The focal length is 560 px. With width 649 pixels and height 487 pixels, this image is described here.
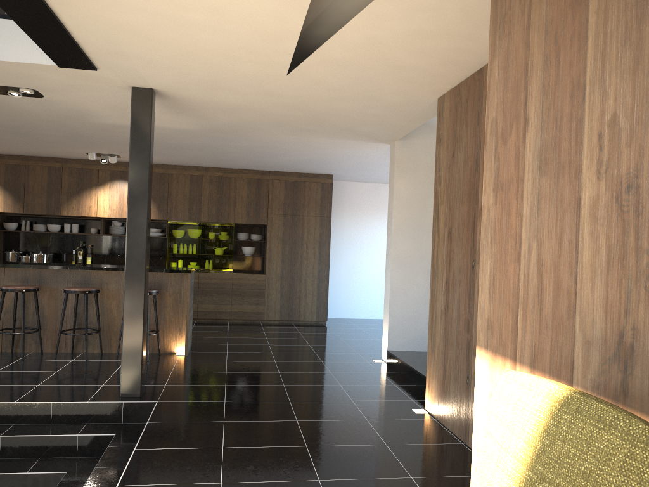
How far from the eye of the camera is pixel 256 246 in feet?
35.1

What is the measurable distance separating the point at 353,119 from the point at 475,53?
2.15 metres

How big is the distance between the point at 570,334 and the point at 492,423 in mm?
355

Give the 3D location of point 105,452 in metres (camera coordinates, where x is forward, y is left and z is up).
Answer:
(4.07, 1.59, -1.46)

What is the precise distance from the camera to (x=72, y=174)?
9.40 m

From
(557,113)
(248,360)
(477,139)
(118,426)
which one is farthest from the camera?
(248,360)

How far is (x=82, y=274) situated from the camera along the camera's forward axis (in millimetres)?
6703

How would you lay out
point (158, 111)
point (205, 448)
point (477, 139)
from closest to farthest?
point (205, 448)
point (477, 139)
point (158, 111)

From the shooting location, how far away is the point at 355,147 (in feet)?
24.1

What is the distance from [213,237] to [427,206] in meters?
4.69

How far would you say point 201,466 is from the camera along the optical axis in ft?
11.3

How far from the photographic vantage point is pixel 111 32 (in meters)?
3.61

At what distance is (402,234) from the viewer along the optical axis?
6.83m

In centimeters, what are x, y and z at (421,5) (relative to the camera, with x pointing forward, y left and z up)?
(304, -53, 133)

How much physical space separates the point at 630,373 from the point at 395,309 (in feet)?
18.3

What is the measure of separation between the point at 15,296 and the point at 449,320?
4.97 meters

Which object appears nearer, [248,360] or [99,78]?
[99,78]

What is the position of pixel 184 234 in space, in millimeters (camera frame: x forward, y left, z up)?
(10100, 2523, 292)

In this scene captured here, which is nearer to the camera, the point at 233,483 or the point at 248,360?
the point at 233,483

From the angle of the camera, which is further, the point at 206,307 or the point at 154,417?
the point at 206,307

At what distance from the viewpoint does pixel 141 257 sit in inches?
192

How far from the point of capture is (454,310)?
432 cm

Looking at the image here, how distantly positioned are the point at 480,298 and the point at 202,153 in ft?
22.8
